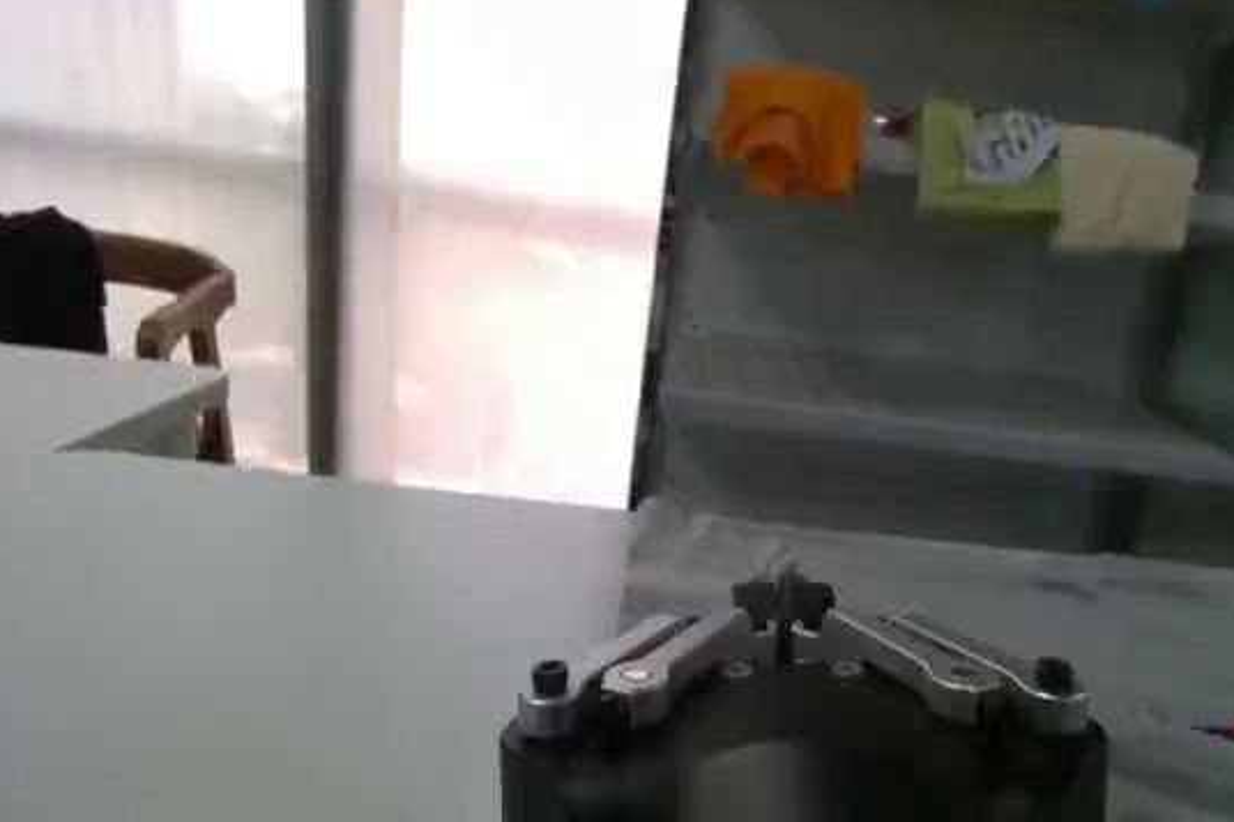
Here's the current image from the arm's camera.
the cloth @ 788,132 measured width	7.1 inches.
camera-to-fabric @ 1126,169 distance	39.3 inches.
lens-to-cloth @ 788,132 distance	36.7 inches.
